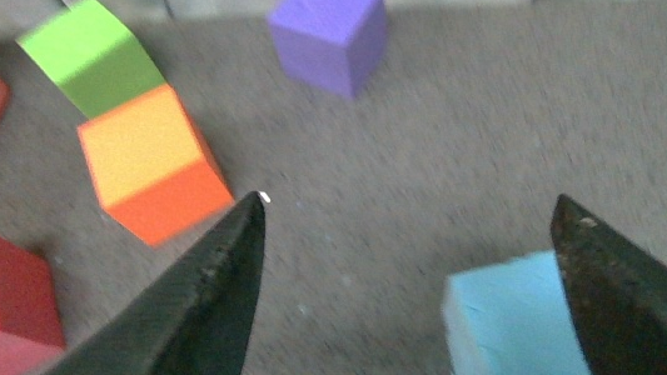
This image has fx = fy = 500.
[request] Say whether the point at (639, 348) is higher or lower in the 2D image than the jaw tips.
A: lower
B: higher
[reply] A: lower
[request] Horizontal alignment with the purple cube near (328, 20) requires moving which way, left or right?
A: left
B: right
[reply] A: left
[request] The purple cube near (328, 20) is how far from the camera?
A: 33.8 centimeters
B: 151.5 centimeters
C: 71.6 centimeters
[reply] A: 33.8 centimeters
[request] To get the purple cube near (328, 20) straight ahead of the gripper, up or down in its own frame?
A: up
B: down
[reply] B: down
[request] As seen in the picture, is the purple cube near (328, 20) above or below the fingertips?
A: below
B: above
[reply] B: above
